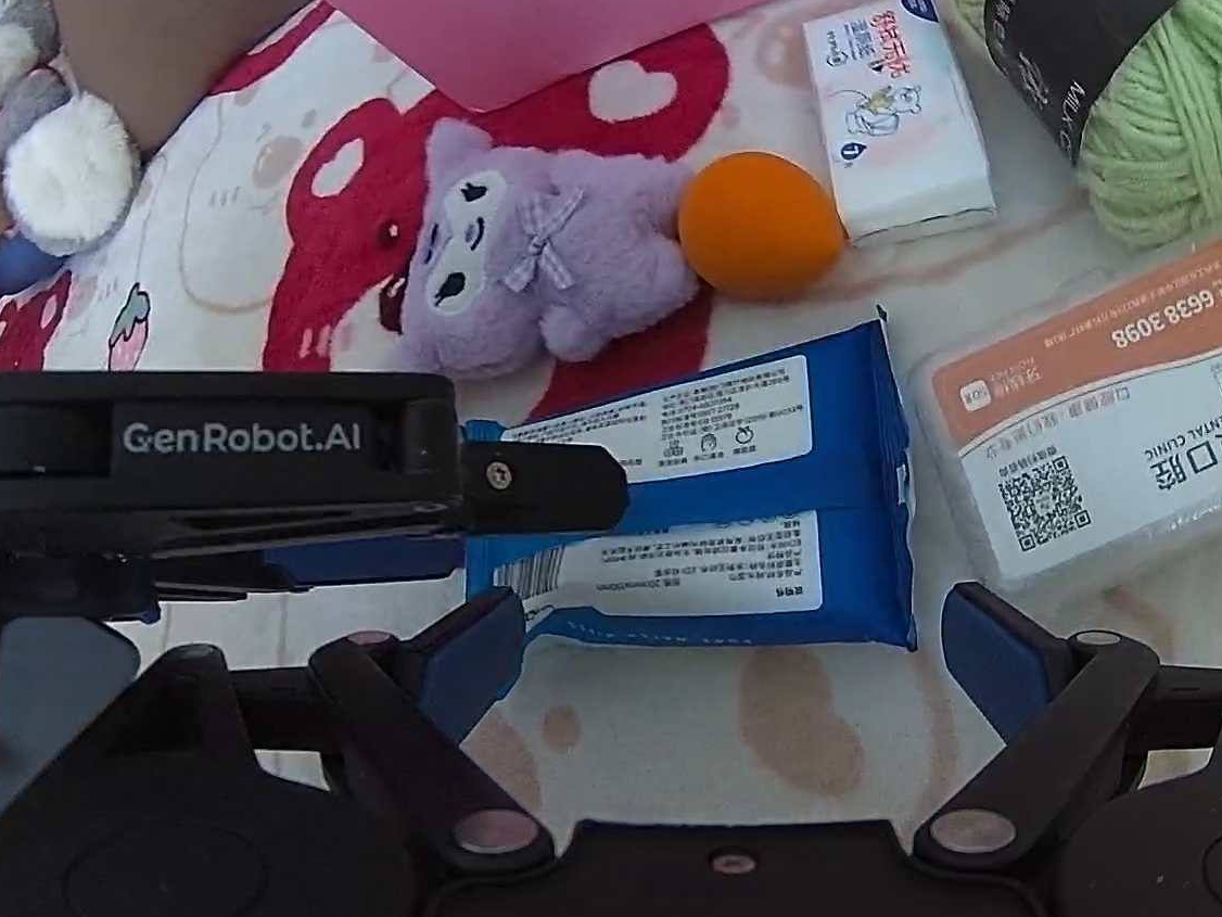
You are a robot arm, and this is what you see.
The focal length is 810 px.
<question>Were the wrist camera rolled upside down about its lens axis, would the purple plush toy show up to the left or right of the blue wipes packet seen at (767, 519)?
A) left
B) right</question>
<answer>B</answer>
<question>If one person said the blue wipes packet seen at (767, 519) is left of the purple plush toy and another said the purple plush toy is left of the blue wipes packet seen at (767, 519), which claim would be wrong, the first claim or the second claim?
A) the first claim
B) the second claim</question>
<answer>A</answer>
